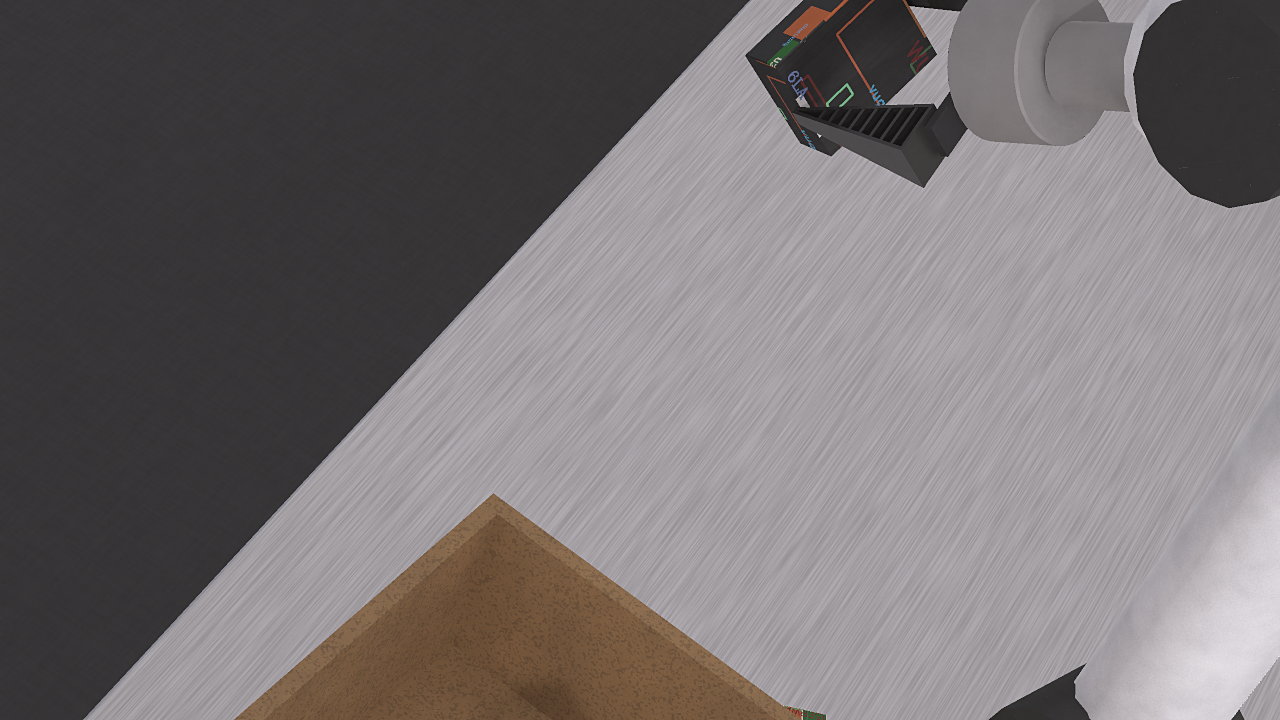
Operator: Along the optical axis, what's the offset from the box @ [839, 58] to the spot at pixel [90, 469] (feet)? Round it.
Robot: Roughly 4 ft.
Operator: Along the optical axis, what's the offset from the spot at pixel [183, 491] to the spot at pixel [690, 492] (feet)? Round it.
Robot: Roughly -3 ft.
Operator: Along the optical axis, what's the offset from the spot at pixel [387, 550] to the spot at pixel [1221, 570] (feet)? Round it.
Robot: Roughly -1 ft.
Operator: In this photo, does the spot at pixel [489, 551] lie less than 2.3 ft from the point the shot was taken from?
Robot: No.
